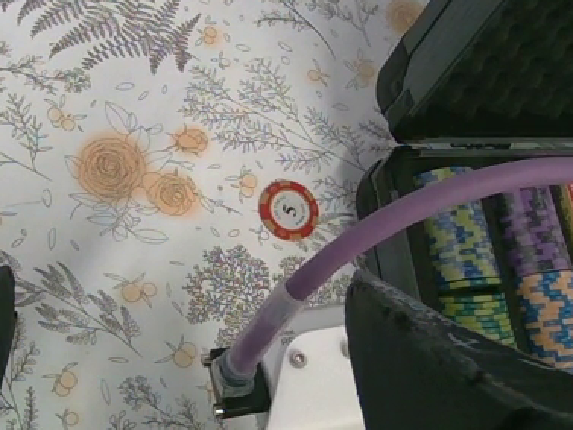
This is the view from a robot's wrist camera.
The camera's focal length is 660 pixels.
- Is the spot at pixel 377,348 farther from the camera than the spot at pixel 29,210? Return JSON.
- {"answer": false}
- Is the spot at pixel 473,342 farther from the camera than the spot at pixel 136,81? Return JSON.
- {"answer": false}
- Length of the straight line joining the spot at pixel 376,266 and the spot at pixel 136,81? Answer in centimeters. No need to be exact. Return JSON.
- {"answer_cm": 19}
